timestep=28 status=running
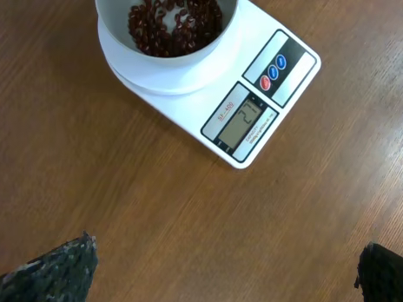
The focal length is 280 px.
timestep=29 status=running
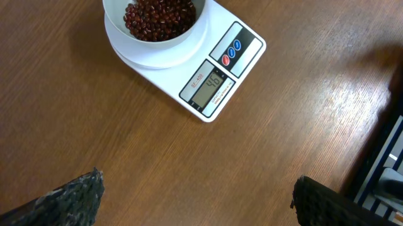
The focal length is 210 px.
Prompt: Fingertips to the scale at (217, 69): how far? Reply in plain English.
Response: Measured at the fingertips, my distance to the scale at (217, 69) is 22.5 cm.

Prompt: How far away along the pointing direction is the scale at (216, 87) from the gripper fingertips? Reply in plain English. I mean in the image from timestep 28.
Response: The forward distance from the fingertips along the gripper's pointing direction to the scale at (216, 87) is 22.2 cm.

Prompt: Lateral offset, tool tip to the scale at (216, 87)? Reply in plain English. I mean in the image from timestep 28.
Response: The left-right offset of the scale at (216, 87) with respect to the end effector is 1.7 cm left.

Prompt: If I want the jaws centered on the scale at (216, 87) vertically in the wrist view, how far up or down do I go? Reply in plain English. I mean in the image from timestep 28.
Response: In the gripper frame, the scale at (216, 87)'s up/down displacement from the approach line is 0.9 cm up.

